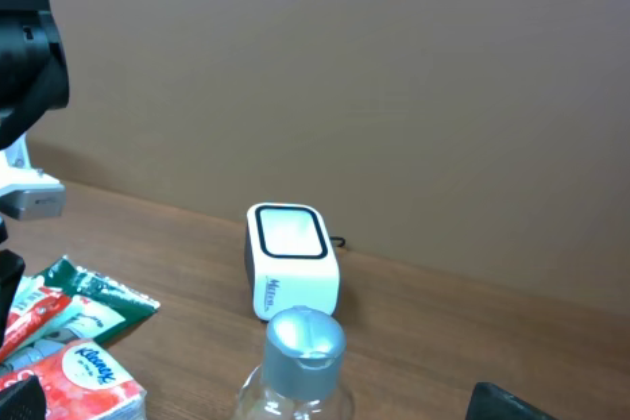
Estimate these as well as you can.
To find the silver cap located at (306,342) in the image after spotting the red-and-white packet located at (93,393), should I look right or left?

right

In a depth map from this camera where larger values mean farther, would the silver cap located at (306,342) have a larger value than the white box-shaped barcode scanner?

no

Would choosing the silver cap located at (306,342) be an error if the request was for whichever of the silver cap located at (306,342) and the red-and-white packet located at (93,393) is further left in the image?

yes

